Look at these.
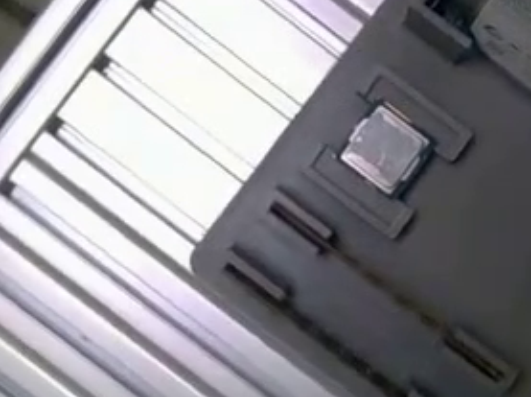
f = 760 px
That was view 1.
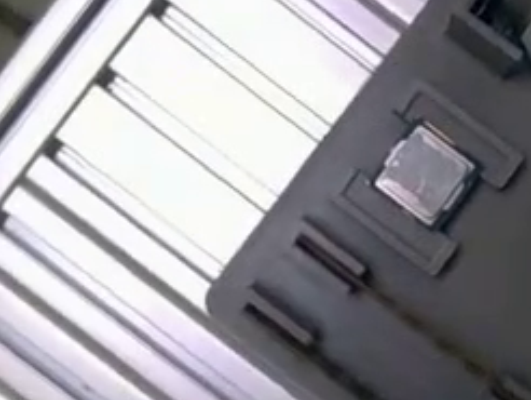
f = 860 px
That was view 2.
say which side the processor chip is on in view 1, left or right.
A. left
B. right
B. right
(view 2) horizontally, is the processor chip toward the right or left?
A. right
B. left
A. right
